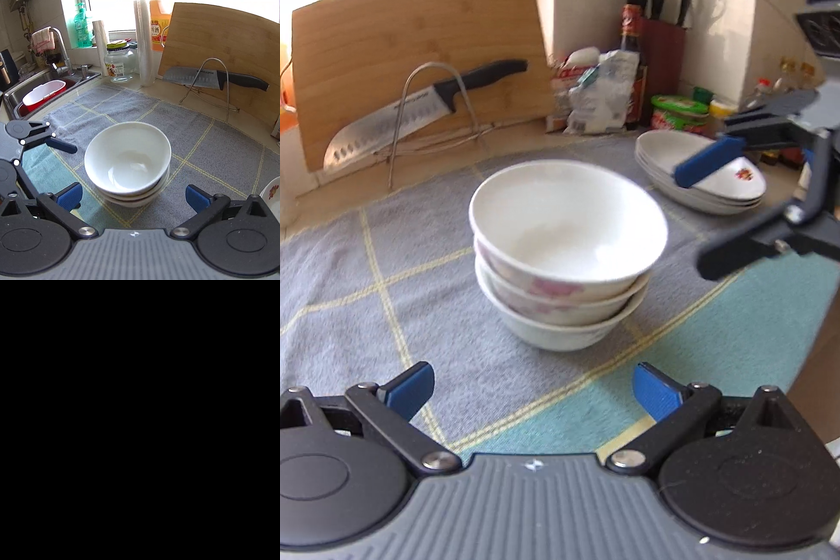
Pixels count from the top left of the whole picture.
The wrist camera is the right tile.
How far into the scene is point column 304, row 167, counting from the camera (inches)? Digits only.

13.3

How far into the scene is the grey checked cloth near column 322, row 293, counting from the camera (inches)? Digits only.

9.0

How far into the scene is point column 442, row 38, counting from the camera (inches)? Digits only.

12.2

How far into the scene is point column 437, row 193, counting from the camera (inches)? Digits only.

13.6

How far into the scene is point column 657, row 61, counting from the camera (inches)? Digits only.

18.8

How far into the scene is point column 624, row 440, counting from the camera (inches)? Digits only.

6.9

